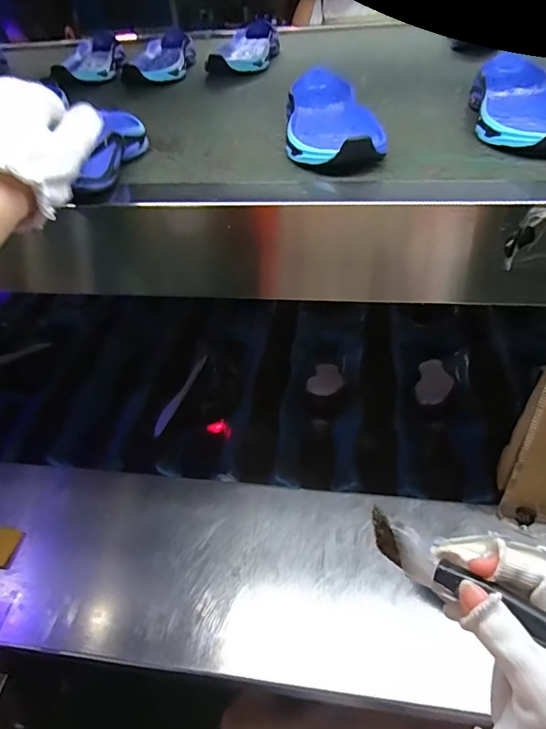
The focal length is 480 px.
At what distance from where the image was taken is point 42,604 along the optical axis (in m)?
0.599

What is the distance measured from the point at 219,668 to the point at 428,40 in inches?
37.68

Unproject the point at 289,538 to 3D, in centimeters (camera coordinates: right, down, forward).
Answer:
(2.1, 22.8, 62.7)

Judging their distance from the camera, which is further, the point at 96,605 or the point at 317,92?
the point at 96,605

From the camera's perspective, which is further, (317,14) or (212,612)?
(317,14)

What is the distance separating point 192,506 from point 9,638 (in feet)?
0.856

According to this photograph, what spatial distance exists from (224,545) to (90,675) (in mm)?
429

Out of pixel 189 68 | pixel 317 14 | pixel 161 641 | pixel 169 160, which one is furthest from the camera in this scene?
pixel 317 14

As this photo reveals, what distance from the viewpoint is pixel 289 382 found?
2.943 ft

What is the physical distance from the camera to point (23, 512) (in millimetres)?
682

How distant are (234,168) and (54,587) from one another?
552mm

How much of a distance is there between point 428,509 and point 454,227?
1.217 feet

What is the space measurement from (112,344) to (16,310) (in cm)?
24.6

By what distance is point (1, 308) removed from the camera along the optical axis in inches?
42.10

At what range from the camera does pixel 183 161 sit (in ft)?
1.593

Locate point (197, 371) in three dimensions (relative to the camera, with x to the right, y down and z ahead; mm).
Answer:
(-134, 12, 857)

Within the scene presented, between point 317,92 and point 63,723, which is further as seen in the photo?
point 63,723

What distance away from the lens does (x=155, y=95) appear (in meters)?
0.701

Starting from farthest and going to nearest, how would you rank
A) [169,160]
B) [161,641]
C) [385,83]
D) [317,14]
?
[317,14], [385,83], [161,641], [169,160]

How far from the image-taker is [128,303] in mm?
1107

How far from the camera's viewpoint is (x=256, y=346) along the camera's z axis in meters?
0.966

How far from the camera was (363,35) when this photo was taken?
83.8cm

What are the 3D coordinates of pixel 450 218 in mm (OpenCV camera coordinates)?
(218, -180, 589)
